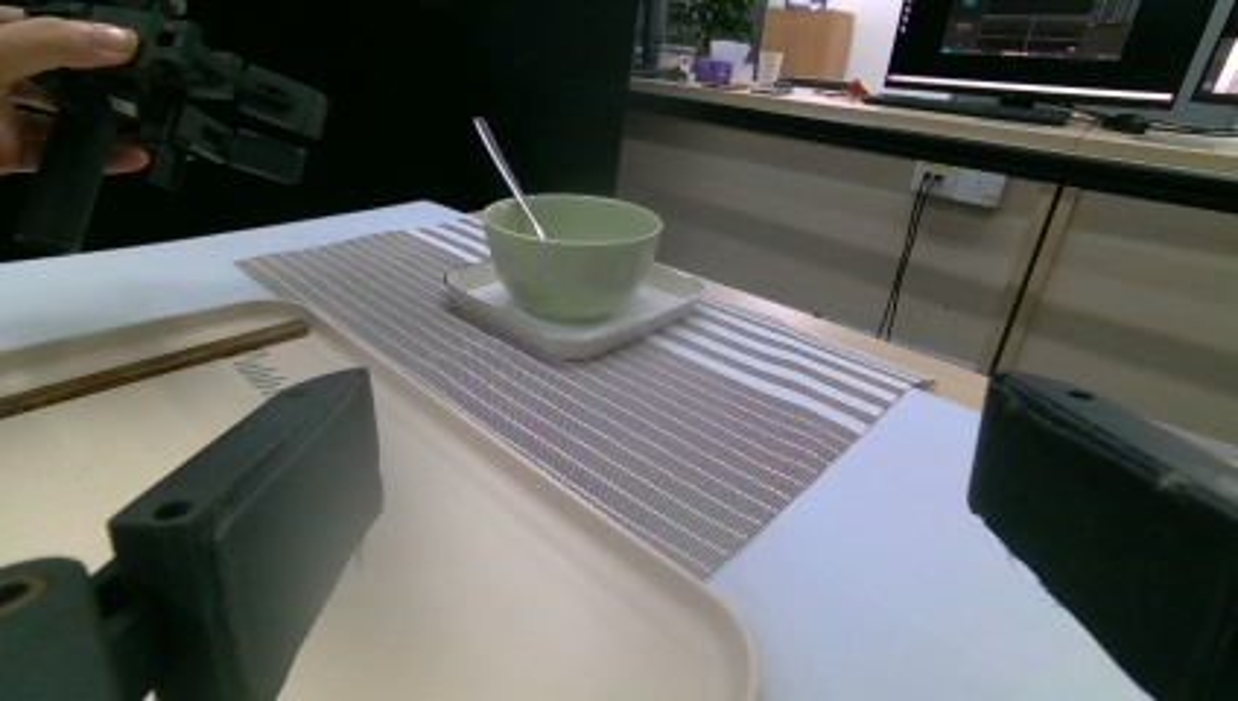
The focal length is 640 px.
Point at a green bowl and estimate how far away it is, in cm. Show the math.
Position in the image: (573, 273)
Edge pixels: (491, 258), (652, 258)
Apparent span = 652 − 491 = 161 px
True span ≈ 10.3 cm
Depth = focal length × true span / apparent span = 640 × 10.3 / 161 = 40.9 cm
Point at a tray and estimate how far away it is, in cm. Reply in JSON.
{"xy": [503, 600], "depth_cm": 22.0}
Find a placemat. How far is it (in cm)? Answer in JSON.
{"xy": [690, 427], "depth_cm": 33.0}
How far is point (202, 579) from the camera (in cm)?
5.4
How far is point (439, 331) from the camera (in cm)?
41.0
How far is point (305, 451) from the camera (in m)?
0.069
